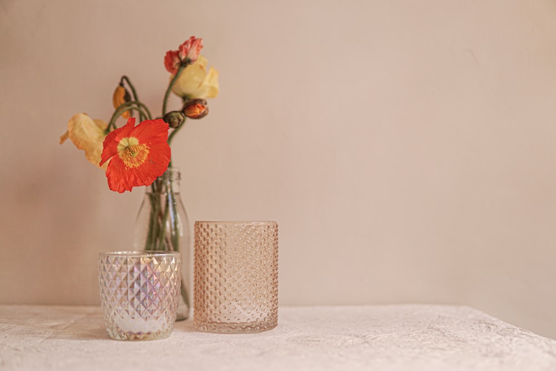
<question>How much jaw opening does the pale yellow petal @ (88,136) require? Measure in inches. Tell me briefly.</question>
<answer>The breadth of the pale yellow petal @ (88,136) is about 1.6 in.</answer>
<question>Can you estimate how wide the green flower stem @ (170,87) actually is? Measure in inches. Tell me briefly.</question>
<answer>To fit around the green flower stem @ (170,87), the fingers should spread 0.2 in.</answer>
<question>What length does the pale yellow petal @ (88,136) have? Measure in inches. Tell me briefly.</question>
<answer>In real life, the pale yellow petal @ (88,136) is about 2.5 in long.</answer>
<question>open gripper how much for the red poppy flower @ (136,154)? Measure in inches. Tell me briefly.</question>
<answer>To grasp the red poppy flower @ (136,154), the gripper must open about 3.3 in.</answer>
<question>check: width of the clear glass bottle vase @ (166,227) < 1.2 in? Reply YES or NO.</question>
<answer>NO</answer>
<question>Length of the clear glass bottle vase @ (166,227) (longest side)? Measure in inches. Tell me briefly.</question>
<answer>Judging from the image, the clear glass bottle vase @ (166,227) is about 6.1 in long.</answer>
